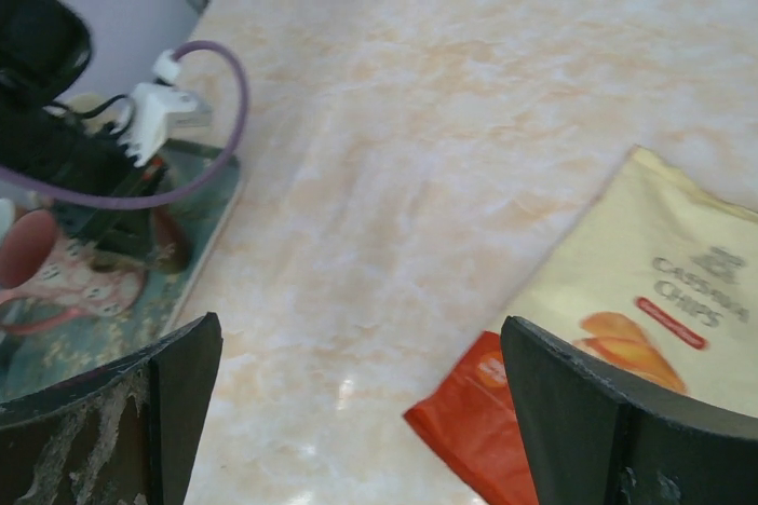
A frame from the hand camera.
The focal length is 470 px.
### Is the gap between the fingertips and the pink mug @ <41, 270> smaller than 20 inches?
Yes.

